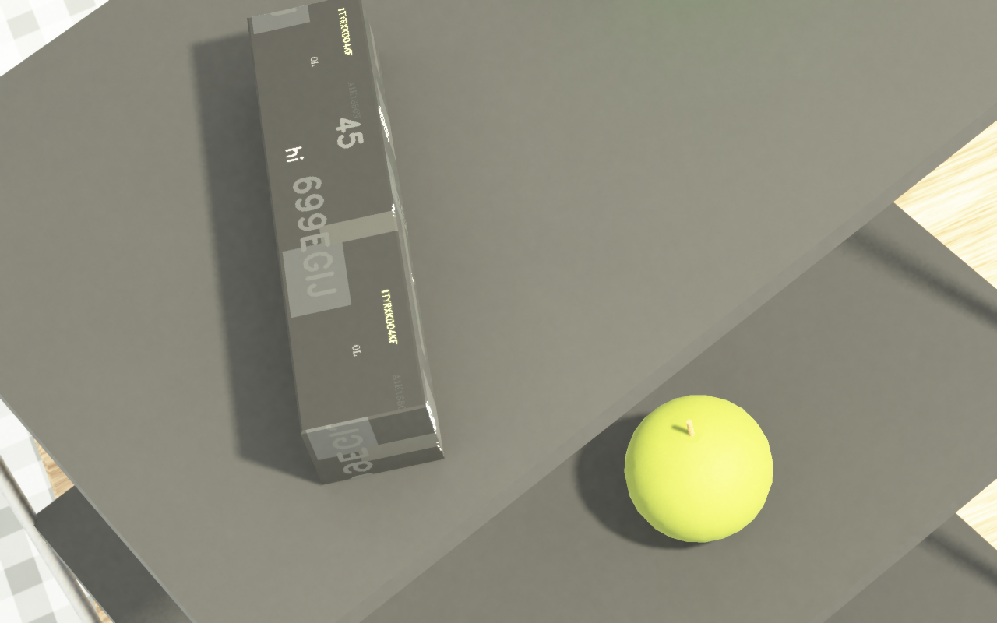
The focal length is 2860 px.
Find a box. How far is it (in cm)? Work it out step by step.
Location: (342, 243)
Endpoints: (277, 250), (406, 229)
Apparent size = √((406 - 277)² + (250 - 229)²) = 131 px
Physical size ≈ 4.6 cm
Depth = focal length · physical size / apparent size = 2860 · 4.6 / 131 = 100.4 cm
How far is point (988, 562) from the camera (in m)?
1.502
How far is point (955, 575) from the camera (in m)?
1.501
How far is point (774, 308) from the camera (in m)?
1.303
